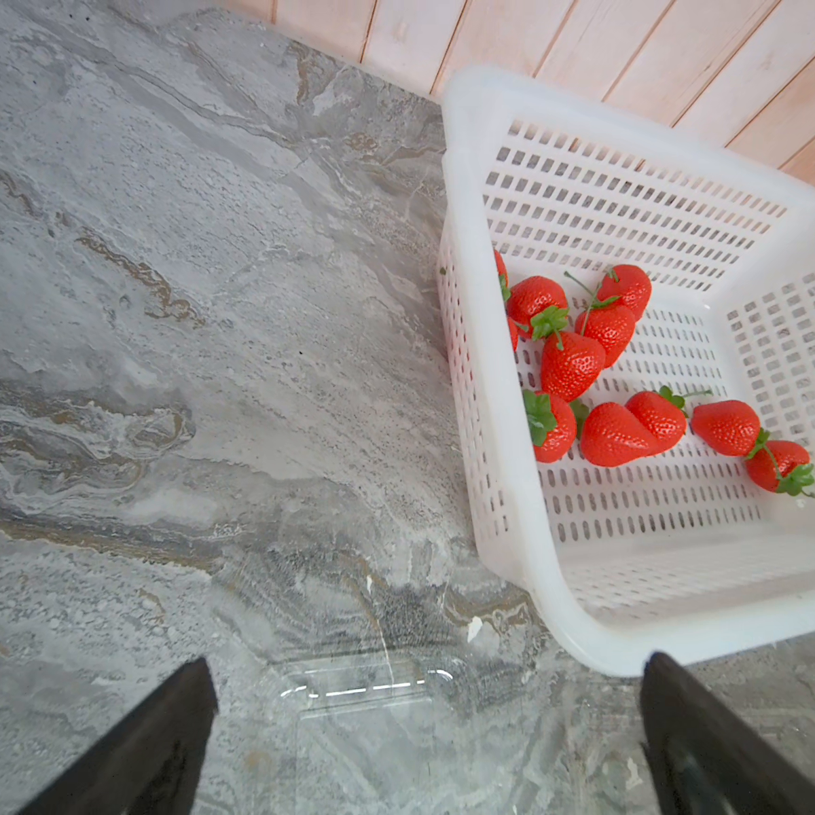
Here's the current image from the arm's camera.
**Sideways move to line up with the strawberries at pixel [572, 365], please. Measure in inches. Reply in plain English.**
I need to move sideways to line up with the strawberries at pixel [572, 365], and the move is 3.6 in to the right.

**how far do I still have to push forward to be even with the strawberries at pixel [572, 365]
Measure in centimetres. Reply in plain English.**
Looking down the gripper's axis, the fingertips are behind the strawberries at pixel [572, 365] by 20.5 cm.

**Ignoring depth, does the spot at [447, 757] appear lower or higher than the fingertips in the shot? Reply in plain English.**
In the shot, the spot at [447, 757] appears lower than the fingertips.

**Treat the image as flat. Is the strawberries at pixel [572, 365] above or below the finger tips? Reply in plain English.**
The strawberries at pixel [572, 365] appears above the finger tips in the image.

